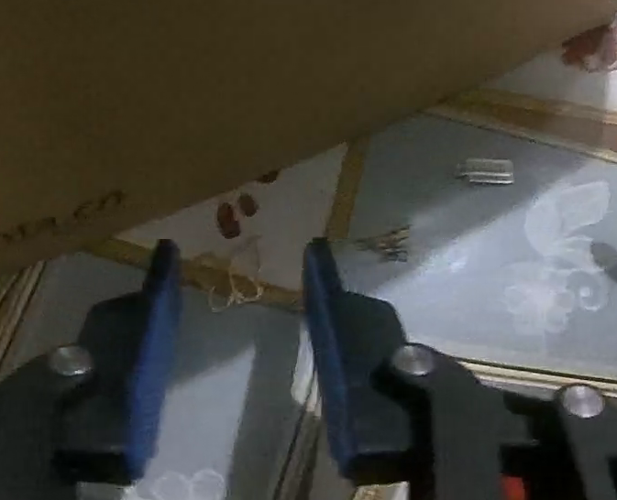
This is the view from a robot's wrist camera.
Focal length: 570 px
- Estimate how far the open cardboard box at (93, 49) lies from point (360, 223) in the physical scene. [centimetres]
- About 9.3 centimetres, straight-line.
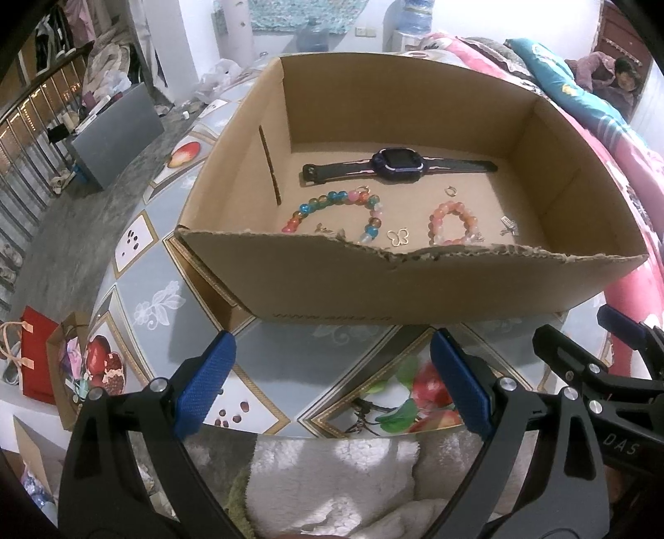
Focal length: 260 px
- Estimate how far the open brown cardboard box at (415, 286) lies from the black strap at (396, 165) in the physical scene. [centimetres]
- About 16.9 centimetres, straight-line.
